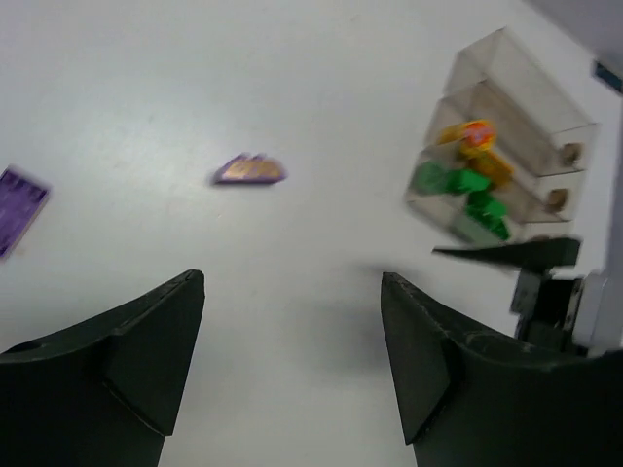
Going by depth from the camera, is the spot at (579,269) the nearer one relative to the spot at (34,273)?
Nope.
Quick sanity check: the spot at (595,203) more than 900 millimetres out from the camera?
Nope.
what depth is the spot at (512,232) at
Give it in mm.
563 millimetres.
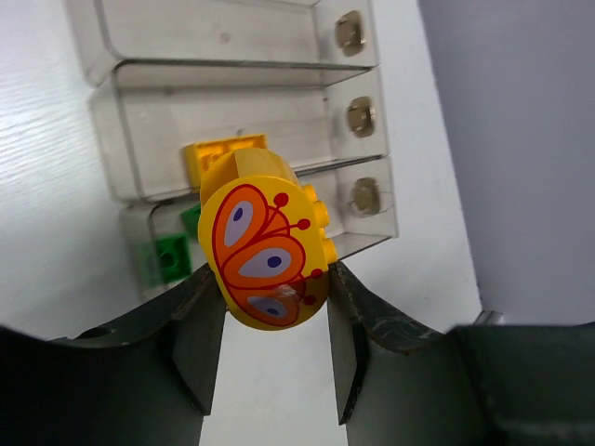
Going by depth from the camera, is the spot at (385,424) the nearer one relative to the spot at (399,124)?
Yep.
Quick sanity check: the spot at (400,91) more than 200 millimetres out from the camera?
Yep.
what depth is the spot at (59,325) at
Give it in mm.
231 millimetres.
